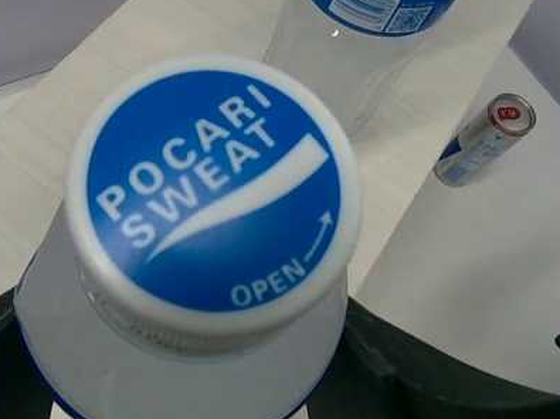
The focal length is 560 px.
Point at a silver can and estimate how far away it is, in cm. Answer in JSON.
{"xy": [508, 119], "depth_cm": 60.1}
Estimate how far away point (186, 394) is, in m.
0.095
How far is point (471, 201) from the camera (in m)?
0.708
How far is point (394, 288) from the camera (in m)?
0.649
